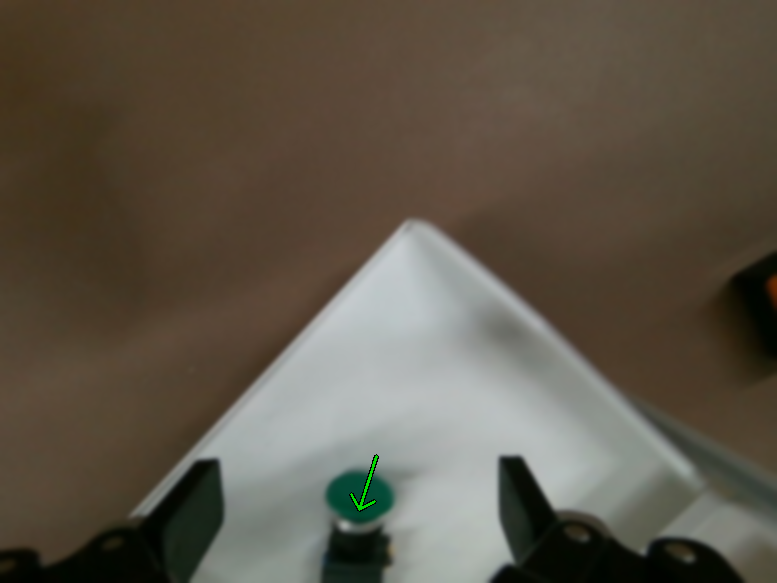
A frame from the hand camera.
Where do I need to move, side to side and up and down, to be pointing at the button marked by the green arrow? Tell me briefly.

Shift it 0.008 meters left and 0.091 meters down.

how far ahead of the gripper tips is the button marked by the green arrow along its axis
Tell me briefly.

0.122 meters more.

